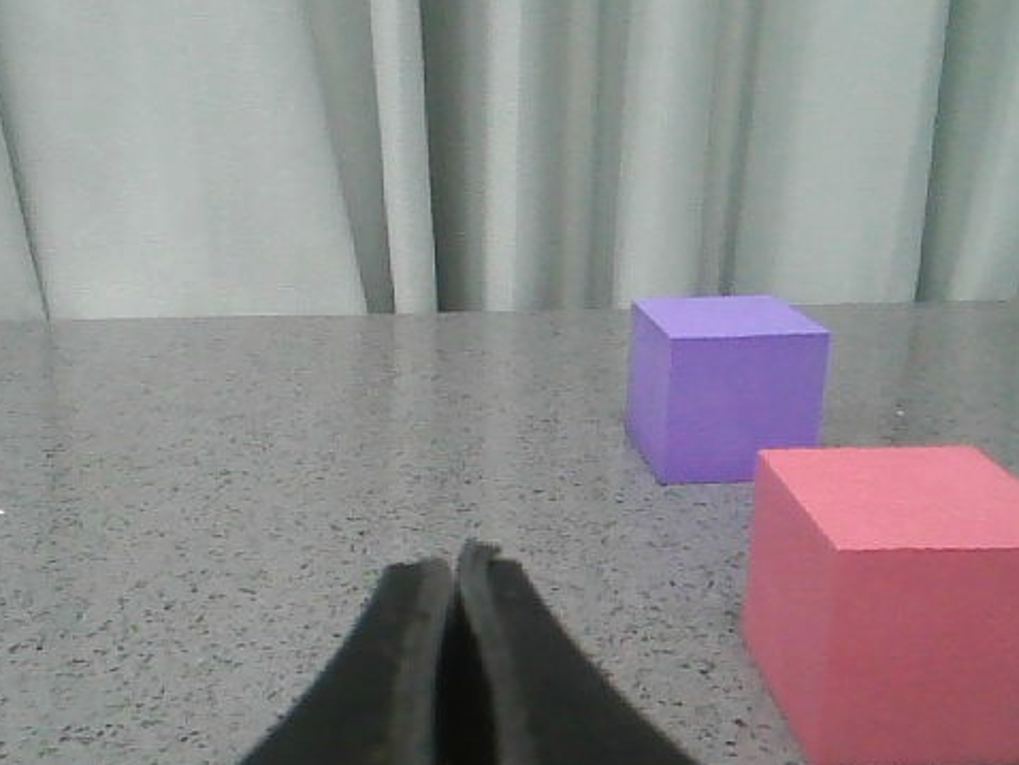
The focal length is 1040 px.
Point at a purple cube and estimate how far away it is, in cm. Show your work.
Pixel: (725, 369)
Endpoints: (629, 389), (823, 389)
Size in pixels = 823 − 629 = 194 px
Actual size ≈ 7.8 cm
Depth = focal length × actual size / size in pixels = 1040 × 7.8 / 194 = 41.8 cm
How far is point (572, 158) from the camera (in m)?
0.654
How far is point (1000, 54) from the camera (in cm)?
63.5
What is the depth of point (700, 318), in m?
0.414
